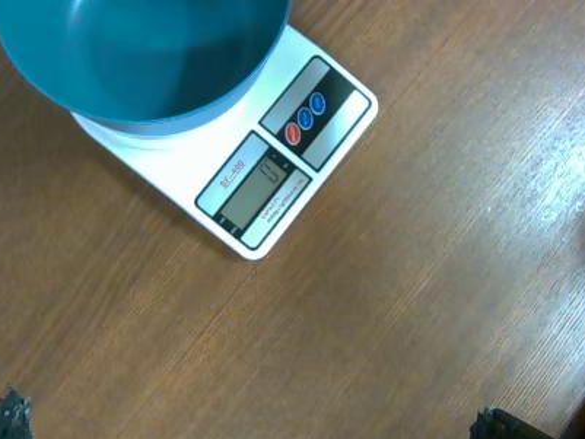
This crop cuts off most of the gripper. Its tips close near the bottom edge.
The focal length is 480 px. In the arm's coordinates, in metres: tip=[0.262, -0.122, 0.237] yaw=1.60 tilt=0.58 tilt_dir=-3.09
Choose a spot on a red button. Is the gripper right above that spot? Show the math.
Red button: pixel (293, 133)
Spot straight below the gripper: (259, 352)
Error right in the picture ≈ 0.024 m
Error up in the picture ≈ 0.155 m
Picture right, in the arm's axes = (cos(yaw), sin(yaw)) = (cos(1.60), sin(1.60)) = (-0.029, 1.000)
Picture up, in the arm's axes = (-sin(yaw), cos(yaw)) = (-1.000, -0.029)
Move = error right × picture right + error up × picture up = 0.024 × (-0.029, 1.000) + 0.155 × (-1.000, -0.029) = (-0.156, 0.020) m
Goal = tip + move = (0.262, -0.122) + (-0.156, 0.020) = (0.106, -0.102) m
Distance to move = √((-0.156)² + 0.020²) = 0.157 m
Lined up (within 0.02 m)? 0.157 ≥ 0.02, so no
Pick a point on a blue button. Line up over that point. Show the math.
Blue button: pixel (317, 101)
Spot straight below the gripper: (259, 352)
Error right in the picture ≈ 0.040 m
Error up in the picture ≈ 0.179 m
Picture right, in the arm's axes = (cos(yaw), sin(yaw)) = (cos(1.60), sin(1.60)) = (-0.029, 1.000)
Picture up, in the arm's axes = (-sin(yaw), cos(yaw)) = (-1.000, -0.029)
Move = error right × picture right + error up × picture up = 0.040 × (-0.029, 1.000) + 0.179 × (-1.000, -0.029) = (-0.180, 0.035) m
Goal = tip + move = (0.262, -0.122) + (-0.180, 0.035) = (0.082, -0.087) m
Distance to move = √((-0.180)² + 0.035²) = 0.183 m
Lined up to begin with (within 0.02 m)? 0.183 ≥ 0.02, so no
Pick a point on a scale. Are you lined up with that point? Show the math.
Scale: pixel (242, 168)
Spot straight below the gripper: (259, 352)
Error right in the picture ≈ -0.012 m
Error up in the picture ≈ 0.128 m
Picture right, in the arm's axes = (cos(yaw), sin(yaw)) = (cos(1.60), sin(1.60)) = (-0.029, 1.000)
Picture up, in the arm's axes = (-sin(yaw), cos(yaw)) = (-1.000, -0.029)
Move = error right × picture right + error up × picture up = -0.012 × (-0.029, 1.000) + 0.128 × (-1.000, -0.029) = (-0.128, -0.016) m
Goal = tip + move = (0.262, -0.122) + (-0.128, -0.016) = (0.134, -0.138) m
Distance to move = √((-0.128)² + (-0.016)²) = 0.129 m
Lined up (within 0.02 m)? 0.129 ≥ 0.02, so no
